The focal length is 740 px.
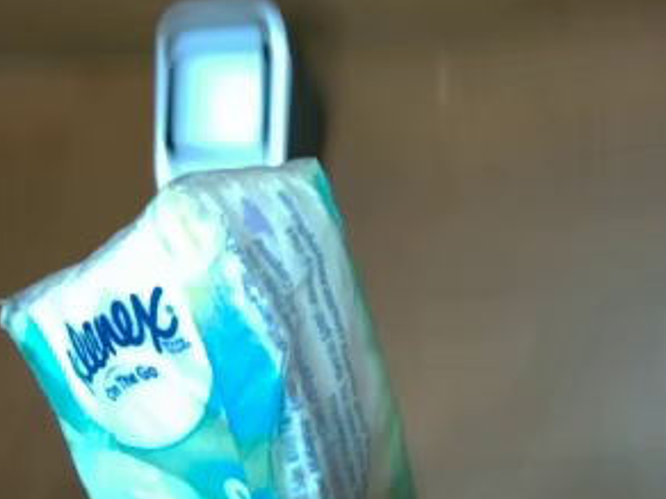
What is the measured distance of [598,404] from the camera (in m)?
0.393

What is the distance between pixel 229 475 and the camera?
0.278 ft

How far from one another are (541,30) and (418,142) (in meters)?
0.104

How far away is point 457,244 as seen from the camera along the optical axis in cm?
45.2

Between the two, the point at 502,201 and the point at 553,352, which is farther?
the point at 502,201

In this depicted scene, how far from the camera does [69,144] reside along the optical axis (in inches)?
23.30

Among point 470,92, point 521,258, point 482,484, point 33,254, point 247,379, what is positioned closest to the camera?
point 247,379

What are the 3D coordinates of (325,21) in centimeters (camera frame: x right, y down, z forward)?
(-0.5, -15.3, 50.9)

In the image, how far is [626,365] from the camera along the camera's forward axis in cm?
39.5

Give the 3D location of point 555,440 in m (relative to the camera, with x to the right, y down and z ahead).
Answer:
(0.121, 0.104, 0.394)

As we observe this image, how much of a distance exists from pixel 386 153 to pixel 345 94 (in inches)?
2.28

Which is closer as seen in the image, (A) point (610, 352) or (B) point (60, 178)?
(A) point (610, 352)

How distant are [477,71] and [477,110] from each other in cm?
2.9

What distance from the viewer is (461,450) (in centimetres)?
40.9

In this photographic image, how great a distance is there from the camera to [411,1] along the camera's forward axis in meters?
0.471

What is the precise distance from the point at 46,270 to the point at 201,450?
0.512 meters

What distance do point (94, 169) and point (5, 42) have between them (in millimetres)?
144

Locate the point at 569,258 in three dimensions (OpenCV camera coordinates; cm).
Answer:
(13.7, 0.6, 42.6)

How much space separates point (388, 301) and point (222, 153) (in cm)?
13.4

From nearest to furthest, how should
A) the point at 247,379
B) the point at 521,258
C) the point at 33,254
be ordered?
1. the point at 247,379
2. the point at 521,258
3. the point at 33,254

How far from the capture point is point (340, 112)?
20.25 inches

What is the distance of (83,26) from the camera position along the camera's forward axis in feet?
1.870
